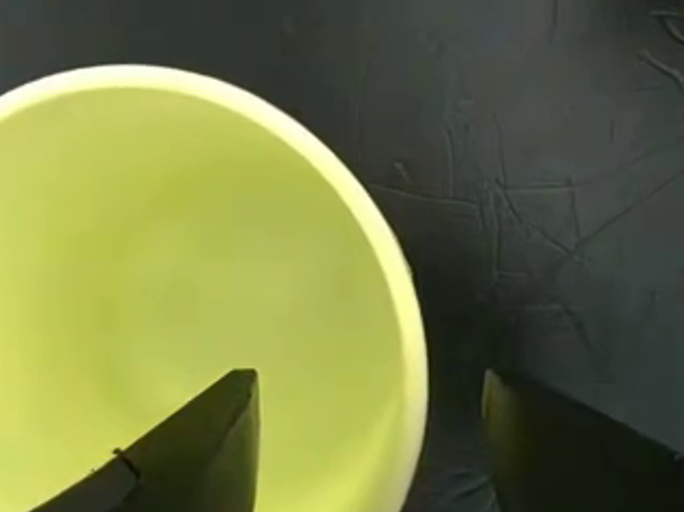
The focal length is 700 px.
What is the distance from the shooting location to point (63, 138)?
10.7 cm

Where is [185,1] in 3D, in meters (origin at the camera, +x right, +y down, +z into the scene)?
(-0.043, -0.069, 0.188)

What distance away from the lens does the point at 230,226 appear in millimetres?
150

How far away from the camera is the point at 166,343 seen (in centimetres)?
15.5

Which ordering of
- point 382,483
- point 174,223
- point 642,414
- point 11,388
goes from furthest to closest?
point 642,414 → point 174,223 → point 11,388 → point 382,483

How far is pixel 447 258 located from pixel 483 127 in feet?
0.112

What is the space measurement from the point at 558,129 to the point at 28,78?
0.145 meters

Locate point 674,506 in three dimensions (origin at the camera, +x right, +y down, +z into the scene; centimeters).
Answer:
(3.0, 2.3, 6.4)

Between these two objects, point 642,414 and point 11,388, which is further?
point 642,414

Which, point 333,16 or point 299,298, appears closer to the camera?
point 299,298

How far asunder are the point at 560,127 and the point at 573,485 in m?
0.116

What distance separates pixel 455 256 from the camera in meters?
0.178

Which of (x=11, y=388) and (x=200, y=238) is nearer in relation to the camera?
(x=11, y=388)

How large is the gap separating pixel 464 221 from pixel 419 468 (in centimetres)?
6.4

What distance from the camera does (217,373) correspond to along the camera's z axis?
0.155m

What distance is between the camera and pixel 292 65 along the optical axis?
184 millimetres

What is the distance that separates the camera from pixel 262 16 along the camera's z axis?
0.185 meters

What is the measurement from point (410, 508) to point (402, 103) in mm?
104

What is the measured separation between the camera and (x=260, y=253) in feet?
0.501

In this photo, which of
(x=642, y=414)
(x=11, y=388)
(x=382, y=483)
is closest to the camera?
(x=382, y=483)

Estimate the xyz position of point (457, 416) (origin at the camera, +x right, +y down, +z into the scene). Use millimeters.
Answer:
(29, 41, 177)

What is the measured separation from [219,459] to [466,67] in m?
0.132

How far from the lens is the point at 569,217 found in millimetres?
174
